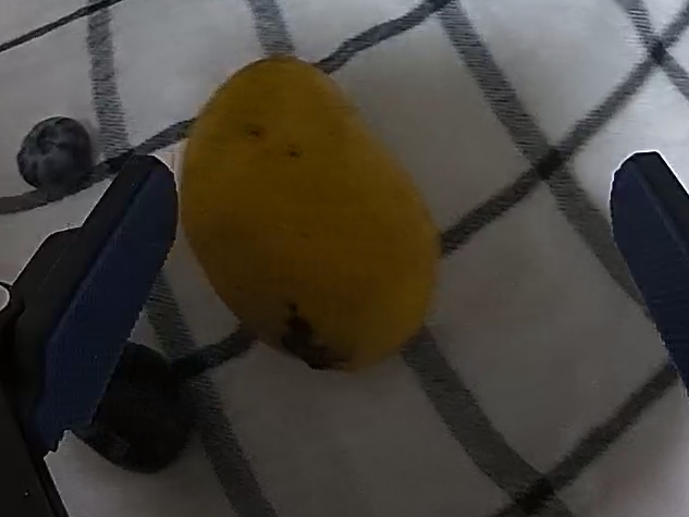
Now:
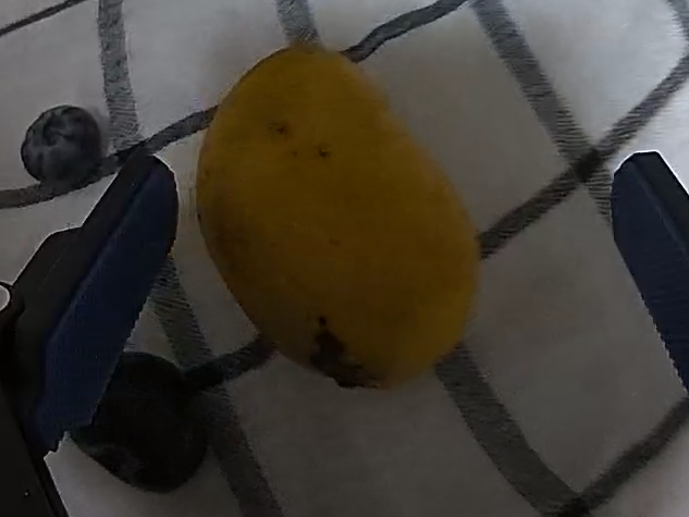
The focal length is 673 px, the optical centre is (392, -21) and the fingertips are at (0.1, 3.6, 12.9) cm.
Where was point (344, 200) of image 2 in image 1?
[313, 198]
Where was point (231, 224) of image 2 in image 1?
[209, 222]
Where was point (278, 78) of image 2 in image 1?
[253, 86]
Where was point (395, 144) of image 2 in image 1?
[361, 146]
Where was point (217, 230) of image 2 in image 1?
[197, 227]
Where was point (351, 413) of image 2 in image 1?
[323, 396]
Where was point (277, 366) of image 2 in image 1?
[257, 354]
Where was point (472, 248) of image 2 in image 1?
[434, 242]
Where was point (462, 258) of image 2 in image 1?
[423, 251]
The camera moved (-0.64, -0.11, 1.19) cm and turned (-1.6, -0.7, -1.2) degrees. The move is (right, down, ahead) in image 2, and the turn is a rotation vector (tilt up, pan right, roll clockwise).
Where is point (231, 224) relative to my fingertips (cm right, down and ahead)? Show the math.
Match in image 1: (209, 222)
Lens distortion: significant, but it mostly cancels in the depth
Without the rotation = (209, 222) rotated by (1.6, 0.7, 1.2) degrees = (215, 196)
Parallax in y = 196 - 224 = -28 px
Pixels from centre = 196 - (-21) = 217 px
Depth = (focal length * move down - pixels from centre * move ahead) / parallax = (673 * (-0.11) - 217 * 1.19) / (-28) = (-74.03 - 258.23) / (-28) = -332.26 / (-28) = 11.9 cm
Right of the camera ~ -3.1 cm
Down from the camera ~ 4.7 cm
Offset = (right, down, depth) - fingertips = (-3.1, 4.7, 11.9) - (0.1, 3.6, 12.9) = (-3.2, 1.1, -1.0) cm
Would the fingertips close on that exact spot? maybe
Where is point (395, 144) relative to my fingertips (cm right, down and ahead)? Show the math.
Match in image 1: (361, 146)
Lens distortion: small
Without the rotation = (361, 146) rotated by (1.6, 0.7, 1.2) degrees = (366, 126)
Parallax in x = 366 - 395 = -29 px
Pixels from centre = 366 - 392 = -26 px
Depth = (focal length * move right - pixels from centre * move ahead) / parallax = (673 * (-0.64) - (-26) * 1.19) / (-29) = (-430.72 - (-30.94)) / (-29) = -399.78 / (-29) = 13.8 cm
Right of the camera = (x - centre x) * depth / focal length = (395 - 392) * 13.8 / 673 = 0.1 cm
Down from the camera = (y - centre y) * depth / focal length = (144 - (-21)) * 13.8 / 673 = 3.4 cm
Offset = (right, down, depth) - fingertips = (0.1, 3.4, 13.8) - (0.1, 3.6, 12.9) = (0.0, -0.2, 0.9) cm
Would the fingertips close on that exact spot? maybe
